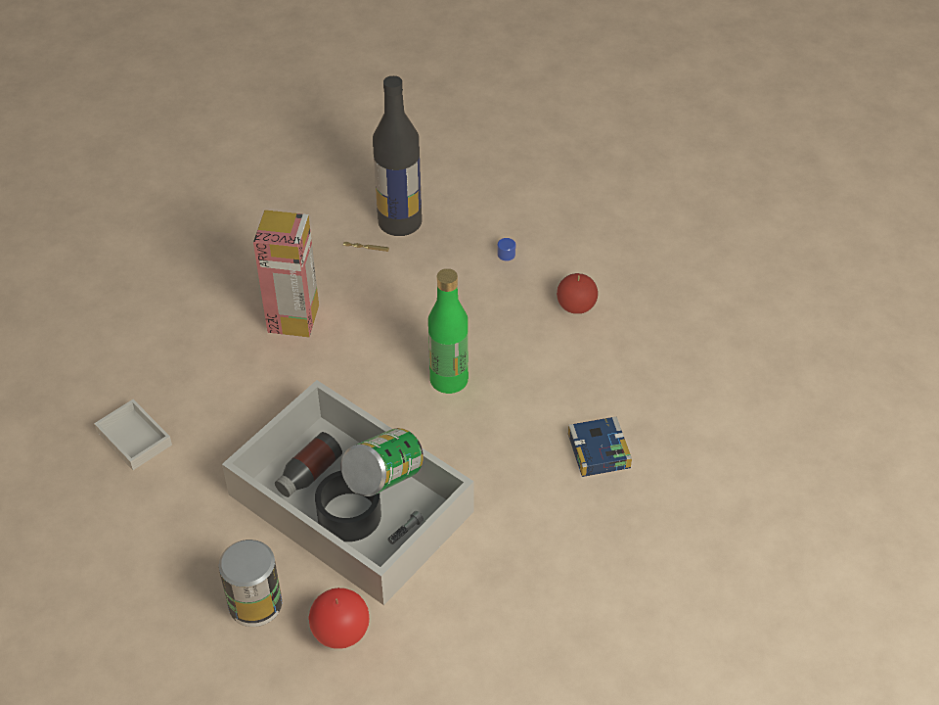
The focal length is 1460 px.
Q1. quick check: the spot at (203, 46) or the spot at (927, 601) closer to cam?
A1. spot at (927, 601)

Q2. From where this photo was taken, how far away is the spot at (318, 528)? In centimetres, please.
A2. 201

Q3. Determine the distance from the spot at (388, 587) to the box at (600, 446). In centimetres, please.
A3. 39

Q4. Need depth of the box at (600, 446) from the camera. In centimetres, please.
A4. 217

